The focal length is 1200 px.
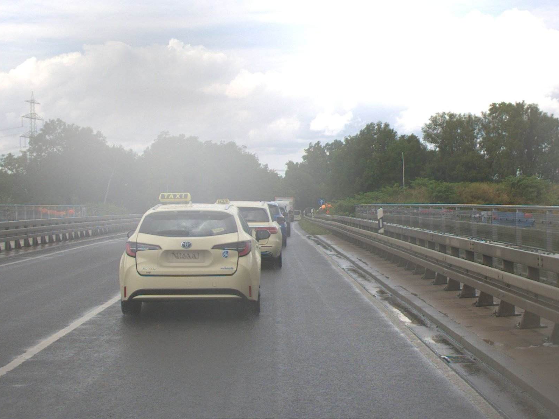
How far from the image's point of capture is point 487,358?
1119cm

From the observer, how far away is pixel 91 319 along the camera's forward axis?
1479 cm

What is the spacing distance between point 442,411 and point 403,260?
17630mm

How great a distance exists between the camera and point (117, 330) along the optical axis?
13577mm

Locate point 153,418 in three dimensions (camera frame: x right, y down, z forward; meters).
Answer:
(-0.86, 1.42, 8.16)

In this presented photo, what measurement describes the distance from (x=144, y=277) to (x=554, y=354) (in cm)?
530

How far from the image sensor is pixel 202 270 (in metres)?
14.2

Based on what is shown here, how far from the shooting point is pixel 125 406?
8.69 meters

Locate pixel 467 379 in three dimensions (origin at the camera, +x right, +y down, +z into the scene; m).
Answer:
(1.58, 1.42, 10.07)

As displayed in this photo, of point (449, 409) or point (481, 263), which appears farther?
point (481, 263)

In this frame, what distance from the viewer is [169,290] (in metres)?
14.1

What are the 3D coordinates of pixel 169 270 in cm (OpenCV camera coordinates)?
(-130, 71, 1417)

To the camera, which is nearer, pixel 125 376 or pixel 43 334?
pixel 125 376

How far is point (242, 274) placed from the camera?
14239 mm

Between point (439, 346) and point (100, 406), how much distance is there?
4.92m

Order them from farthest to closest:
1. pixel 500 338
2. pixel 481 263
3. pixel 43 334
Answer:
1. pixel 481 263
2. pixel 43 334
3. pixel 500 338

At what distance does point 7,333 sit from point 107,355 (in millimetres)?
2215

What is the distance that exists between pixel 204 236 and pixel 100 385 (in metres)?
4.71

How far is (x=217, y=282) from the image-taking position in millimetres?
14159

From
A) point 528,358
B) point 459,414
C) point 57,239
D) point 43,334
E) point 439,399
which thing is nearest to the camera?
point 459,414

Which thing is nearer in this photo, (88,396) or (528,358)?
(88,396)

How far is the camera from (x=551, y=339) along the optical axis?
11.9 meters

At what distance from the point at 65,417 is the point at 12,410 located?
0.50 meters
